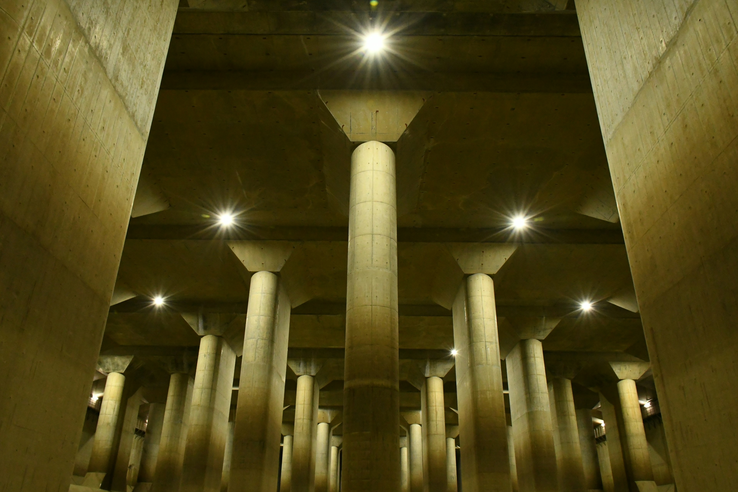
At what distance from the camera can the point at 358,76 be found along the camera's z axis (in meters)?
13.2

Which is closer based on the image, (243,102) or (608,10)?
(608,10)

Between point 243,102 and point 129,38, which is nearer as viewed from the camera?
point 129,38

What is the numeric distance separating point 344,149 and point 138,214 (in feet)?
25.3

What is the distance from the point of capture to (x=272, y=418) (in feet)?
59.4

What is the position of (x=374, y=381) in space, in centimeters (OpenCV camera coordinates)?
(10, 252, 995)

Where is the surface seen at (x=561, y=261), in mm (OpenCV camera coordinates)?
(7452, 600, 20641)

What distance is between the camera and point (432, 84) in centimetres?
1318

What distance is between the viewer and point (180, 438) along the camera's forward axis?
1113 inches

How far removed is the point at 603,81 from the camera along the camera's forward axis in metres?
8.52

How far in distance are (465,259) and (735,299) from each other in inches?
549

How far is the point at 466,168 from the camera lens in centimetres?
1602

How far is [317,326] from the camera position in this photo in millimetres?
26828

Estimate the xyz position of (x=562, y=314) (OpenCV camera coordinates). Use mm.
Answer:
(8812, 3128, 24312)

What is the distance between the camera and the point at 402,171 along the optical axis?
14641 millimetres

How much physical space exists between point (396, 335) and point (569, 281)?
45.4 ft

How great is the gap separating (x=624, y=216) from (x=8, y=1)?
7.88m

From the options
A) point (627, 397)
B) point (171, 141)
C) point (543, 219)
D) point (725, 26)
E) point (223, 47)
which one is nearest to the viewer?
point (725, 26)

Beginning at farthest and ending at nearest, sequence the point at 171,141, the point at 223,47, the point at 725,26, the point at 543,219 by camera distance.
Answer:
the point at 543,219 → the point at 171,141 → the point at 223,47 → the point at 725,26

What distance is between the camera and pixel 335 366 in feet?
111

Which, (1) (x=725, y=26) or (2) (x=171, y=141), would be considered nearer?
(1) (x=725, y=26)

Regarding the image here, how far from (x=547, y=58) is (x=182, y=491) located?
815 inches

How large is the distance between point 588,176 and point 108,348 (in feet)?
88.7
